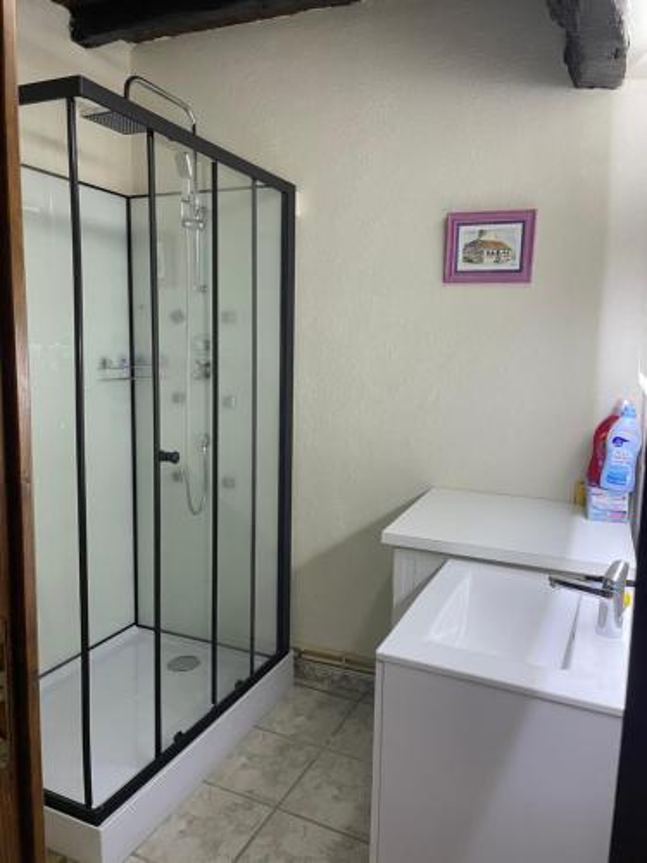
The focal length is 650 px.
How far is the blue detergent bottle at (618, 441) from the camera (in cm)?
209.6
